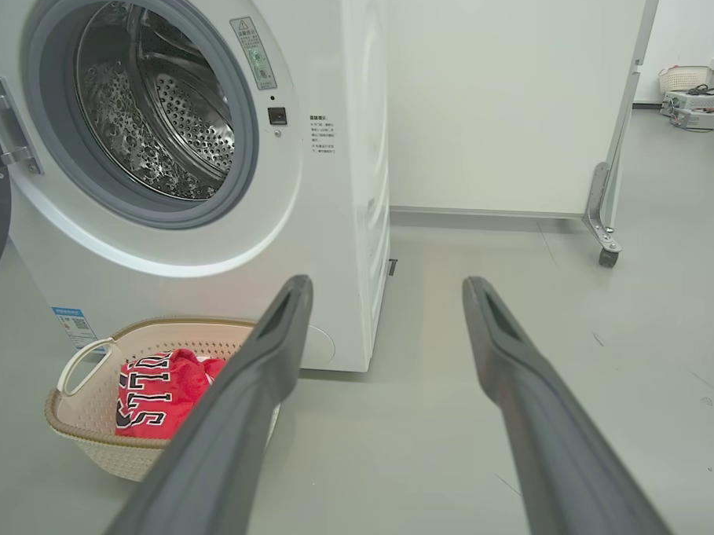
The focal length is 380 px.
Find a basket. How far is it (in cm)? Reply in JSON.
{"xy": [682, 78], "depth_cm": 272.3}
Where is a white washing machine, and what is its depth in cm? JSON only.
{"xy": [172, 88], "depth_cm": 84.5}
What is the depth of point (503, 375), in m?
0.086
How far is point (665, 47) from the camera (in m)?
2.661
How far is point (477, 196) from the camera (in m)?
1.158
